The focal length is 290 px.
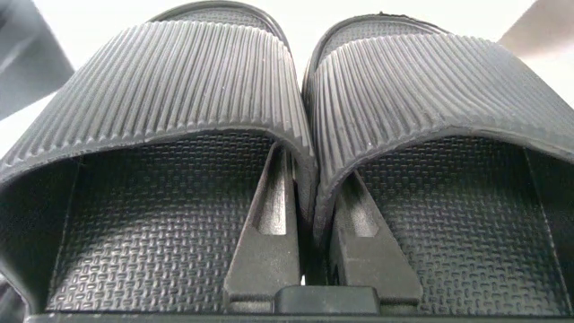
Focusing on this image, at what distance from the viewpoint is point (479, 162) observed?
11.6 cm
